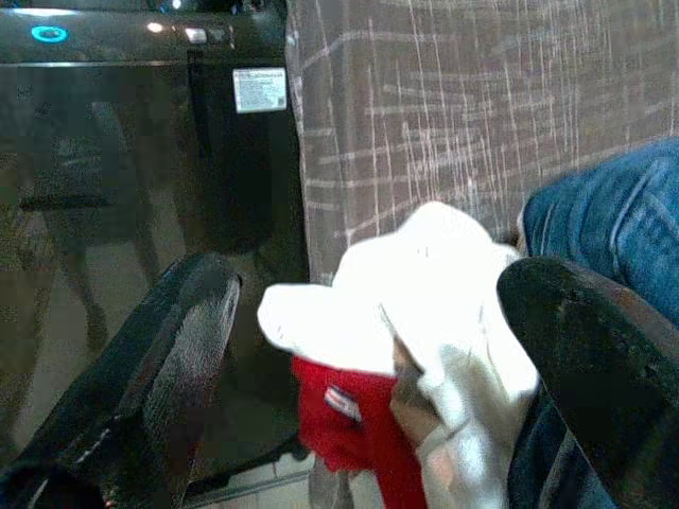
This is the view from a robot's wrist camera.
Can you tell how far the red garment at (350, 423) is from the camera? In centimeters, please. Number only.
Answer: 23.3
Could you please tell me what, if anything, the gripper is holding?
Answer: The gripper does not appear to be holding anything, as its dark fingers are spread apart.
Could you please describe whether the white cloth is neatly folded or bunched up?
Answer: The white cloth is bunched up in a loose heap.
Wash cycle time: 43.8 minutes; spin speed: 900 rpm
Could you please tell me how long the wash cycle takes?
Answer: 43.8 minutes
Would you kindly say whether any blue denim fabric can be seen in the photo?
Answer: Yes, there is blue denim fabric on the right side.
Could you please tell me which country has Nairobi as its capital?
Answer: Kenya
